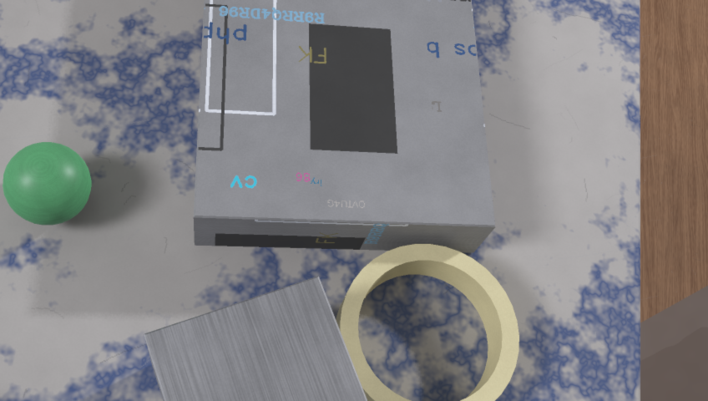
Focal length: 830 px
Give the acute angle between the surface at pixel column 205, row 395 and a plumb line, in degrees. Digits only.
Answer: 90
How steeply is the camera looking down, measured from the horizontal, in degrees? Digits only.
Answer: 65
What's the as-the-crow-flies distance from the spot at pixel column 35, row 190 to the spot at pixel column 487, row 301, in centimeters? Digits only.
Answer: 23.7
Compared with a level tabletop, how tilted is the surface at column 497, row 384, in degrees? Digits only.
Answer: 0
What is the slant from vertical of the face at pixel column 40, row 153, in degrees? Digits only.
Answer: 69
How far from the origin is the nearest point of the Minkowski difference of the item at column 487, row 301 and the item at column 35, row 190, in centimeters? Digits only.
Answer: 14.2
